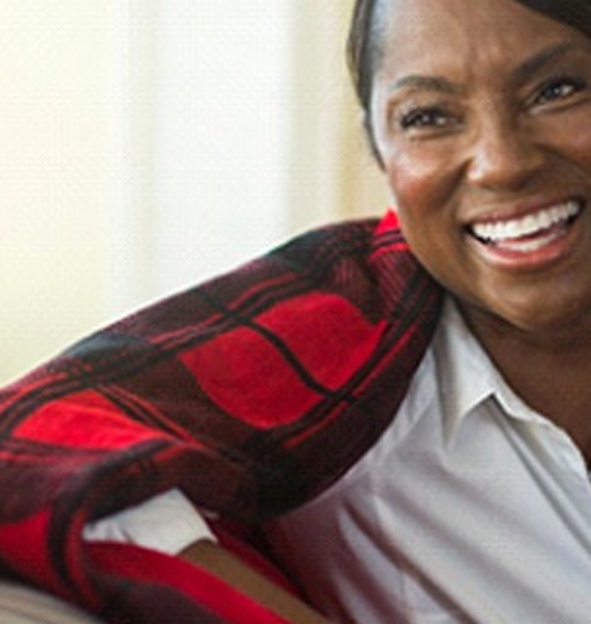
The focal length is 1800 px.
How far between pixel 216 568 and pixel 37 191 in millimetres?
1422

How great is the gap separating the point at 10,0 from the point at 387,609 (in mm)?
1302

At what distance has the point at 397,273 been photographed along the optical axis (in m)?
1.25

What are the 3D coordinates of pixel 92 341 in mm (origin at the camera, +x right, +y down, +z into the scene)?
(-118, 17, 1051)

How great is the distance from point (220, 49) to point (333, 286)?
42.1 inches

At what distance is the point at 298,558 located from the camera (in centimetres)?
119

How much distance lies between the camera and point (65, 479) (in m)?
0.86

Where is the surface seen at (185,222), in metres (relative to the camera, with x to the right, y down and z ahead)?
(-0.13, -0.11, 2.22)

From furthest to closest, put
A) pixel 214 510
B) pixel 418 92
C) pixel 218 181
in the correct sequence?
pixel 218 181 → pixel 418 92 → pixel 214 510

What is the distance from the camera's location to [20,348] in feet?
7.54

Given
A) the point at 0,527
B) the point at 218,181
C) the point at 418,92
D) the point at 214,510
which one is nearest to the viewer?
the point at 0,527

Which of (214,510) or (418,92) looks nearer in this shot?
(214,510)

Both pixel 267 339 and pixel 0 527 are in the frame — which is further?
pixel 267 339

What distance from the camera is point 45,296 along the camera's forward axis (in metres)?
2.29

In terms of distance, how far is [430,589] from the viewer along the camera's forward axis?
120cm

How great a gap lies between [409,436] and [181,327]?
21 cm

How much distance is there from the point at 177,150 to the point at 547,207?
1087 millimetres

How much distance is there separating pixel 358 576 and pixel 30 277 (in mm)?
1173

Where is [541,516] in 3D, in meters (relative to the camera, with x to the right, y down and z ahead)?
(0.17, 0.14, 1.21)

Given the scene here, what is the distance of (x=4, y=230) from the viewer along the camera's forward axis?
229cm

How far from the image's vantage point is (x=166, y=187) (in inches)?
87.1

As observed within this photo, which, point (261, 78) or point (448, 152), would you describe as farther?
point (261, 78)

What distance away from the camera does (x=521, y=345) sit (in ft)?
4.15
